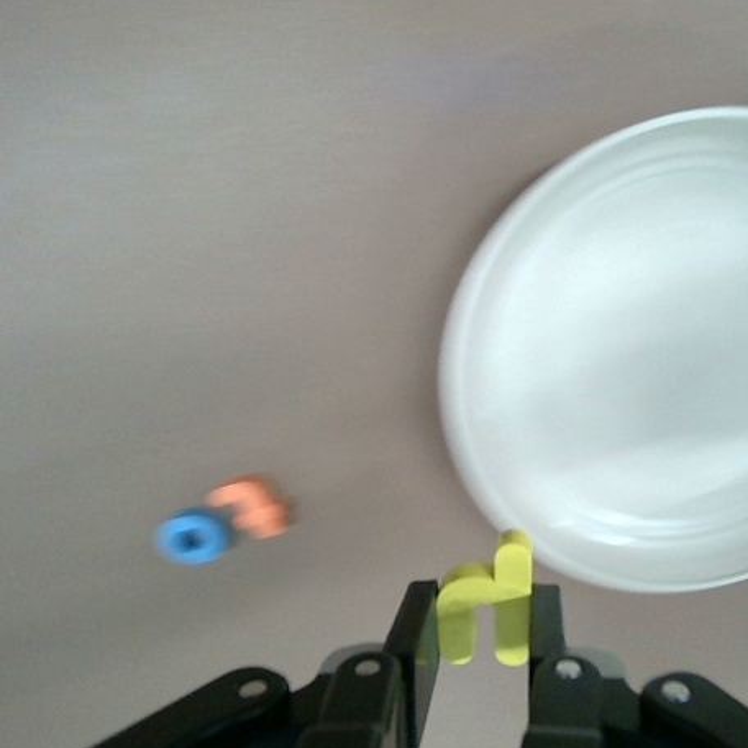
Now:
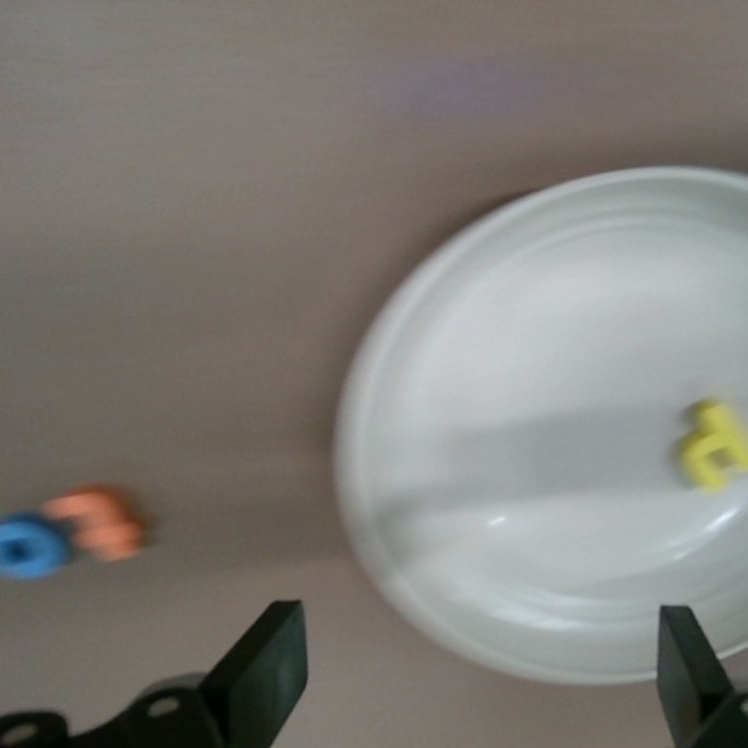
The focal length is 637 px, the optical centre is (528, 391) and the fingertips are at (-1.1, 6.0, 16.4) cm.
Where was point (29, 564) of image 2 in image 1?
[201, 551]
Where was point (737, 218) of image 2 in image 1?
out of view
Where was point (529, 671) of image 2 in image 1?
[627, 585]
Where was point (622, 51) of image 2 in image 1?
[626, 23]
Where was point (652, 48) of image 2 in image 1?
[651, 15]
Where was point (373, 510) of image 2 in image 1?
[482, 463]
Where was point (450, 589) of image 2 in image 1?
[552, 521]
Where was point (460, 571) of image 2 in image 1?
[559, 506]
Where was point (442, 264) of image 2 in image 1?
[502, 238]
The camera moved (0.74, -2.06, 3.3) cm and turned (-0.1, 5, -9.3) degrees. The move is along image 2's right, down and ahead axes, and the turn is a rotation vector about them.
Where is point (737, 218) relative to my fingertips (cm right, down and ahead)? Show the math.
Same point in image 1: out of view, so can't triangulate
Estimated depth ≈ 19.9 cm
Right of the camera = (x − centre x) × depth ÷ focal length = (737 − 528) × 19.9 ÷ 637 = 6.5 cm
Down from the camera = (y − centre y) × depth ÷ focal length = (218 − 391) × 19.9 ÷ 637 = -5.4 cm
From the fingertips = (right, down, depth) − fingertips = (6.5, -5.4, 19.9) − (-1.1, 6.0, 16.4) = (7.6, -11.4, 3.5) cm
Would closing now pinch that exact spot? no
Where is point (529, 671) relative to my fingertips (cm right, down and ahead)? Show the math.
Same point in image 1: (627, 585)
Lens distortion: small
Without the rotation = (627, 585) rotated by (0.1, -5, 9.3) degrees = (539, 591)
Shift in y = 591 − 671 = -80 px
Pixels from centre = 591 − 391 = 200 px
Depth = (focal length × move down − pixels from centre × move ahead) ÷ shift = (637 × (-2.06) − 200 × 3.3) ÷ (-80) = (-1312.22 − 660) ÷ (-80) = -1972.22 ÷ (-80) = 24.7 cm
Right of the camera = (x − centre x) × depth ÷ focal length = (529 − 528) × 24.7 ÷ 637 = 0.0 cm
Down from the camera = (y − centre y) × depth ÷ focal length = (671 − 391) × 24.7 ÷ 637 = 10.9 cm
From the fingertips = (right, down, depth) − fingertips = (0.0, 10.9, 24.7) − (-1.1, 6.0, 16.4) = (1.1, 4.9, 8.3) cm
Would closing now pinch that exact spot? no
